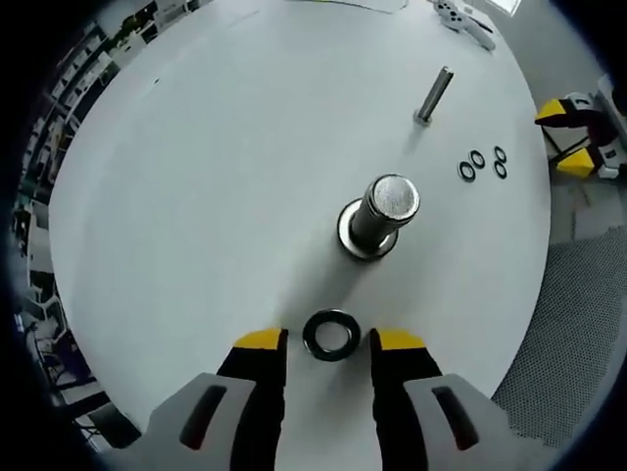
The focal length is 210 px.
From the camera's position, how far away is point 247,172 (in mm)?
142

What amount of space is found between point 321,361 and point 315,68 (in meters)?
0.260

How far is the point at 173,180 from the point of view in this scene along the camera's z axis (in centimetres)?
14.3

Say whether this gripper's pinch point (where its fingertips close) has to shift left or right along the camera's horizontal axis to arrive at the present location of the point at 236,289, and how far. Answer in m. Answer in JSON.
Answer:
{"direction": "left", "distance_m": 0.057}

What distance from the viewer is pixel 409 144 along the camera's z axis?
0.144 metres

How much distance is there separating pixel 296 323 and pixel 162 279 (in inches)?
4.63

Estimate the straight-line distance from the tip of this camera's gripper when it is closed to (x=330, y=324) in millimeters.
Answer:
7

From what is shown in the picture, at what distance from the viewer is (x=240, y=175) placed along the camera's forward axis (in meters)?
0.141

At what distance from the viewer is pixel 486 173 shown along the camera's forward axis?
0.140 metres

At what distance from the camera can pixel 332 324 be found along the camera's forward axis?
0.124m

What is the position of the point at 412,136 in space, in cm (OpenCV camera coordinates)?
(7.2, -8.3, 14.5)

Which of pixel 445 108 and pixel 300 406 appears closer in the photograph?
pixel 300 406

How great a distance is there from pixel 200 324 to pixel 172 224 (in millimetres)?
83

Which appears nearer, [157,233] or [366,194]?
[366,194]

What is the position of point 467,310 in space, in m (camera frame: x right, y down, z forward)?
(0.108, 0.054, 0.123)

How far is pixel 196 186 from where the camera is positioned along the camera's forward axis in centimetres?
14.1

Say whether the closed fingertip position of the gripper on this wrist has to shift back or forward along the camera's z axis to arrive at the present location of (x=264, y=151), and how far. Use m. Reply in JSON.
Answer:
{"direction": "forward", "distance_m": 0.020}

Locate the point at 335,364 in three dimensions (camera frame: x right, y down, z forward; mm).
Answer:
(7, 84, 120)

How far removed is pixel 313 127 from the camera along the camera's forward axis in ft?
0.482

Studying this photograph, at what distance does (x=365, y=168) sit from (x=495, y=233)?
0.405ft

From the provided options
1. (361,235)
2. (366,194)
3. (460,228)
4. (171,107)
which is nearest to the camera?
(366,194)

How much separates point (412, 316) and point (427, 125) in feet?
0.516

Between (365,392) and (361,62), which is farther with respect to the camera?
(361,62)

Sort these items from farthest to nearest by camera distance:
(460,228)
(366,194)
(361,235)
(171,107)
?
1. (171,107)
2. (460,228)
3. (361,235)
4. (366,194)

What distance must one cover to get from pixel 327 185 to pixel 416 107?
12.0 cm

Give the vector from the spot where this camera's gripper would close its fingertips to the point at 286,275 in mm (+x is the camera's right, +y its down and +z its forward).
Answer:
(-22, -27, 6)

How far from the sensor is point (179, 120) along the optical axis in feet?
0.508
